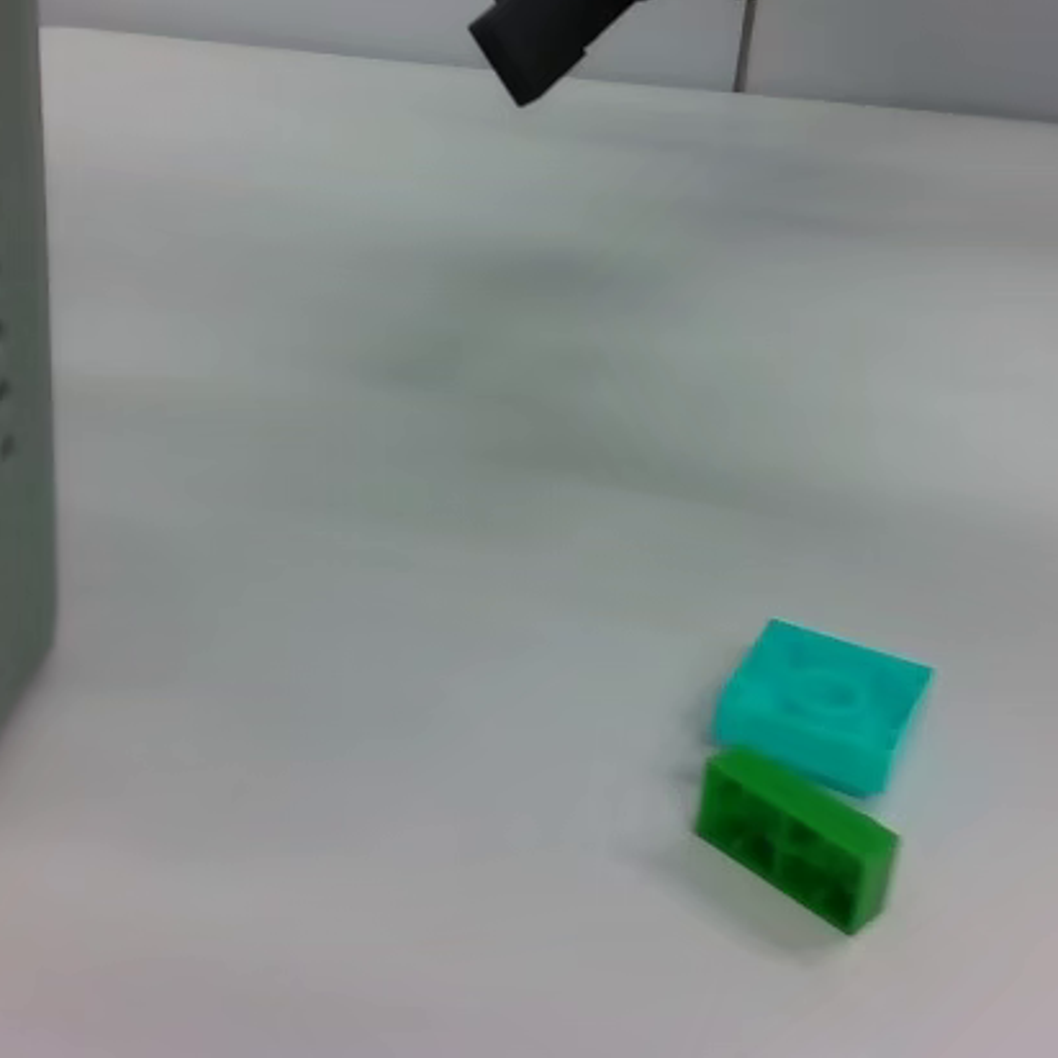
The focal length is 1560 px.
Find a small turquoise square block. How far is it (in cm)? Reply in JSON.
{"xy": [820, 704], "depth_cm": 28.3}
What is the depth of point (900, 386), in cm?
43.8
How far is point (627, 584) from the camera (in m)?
0.339
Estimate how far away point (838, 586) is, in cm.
34.0
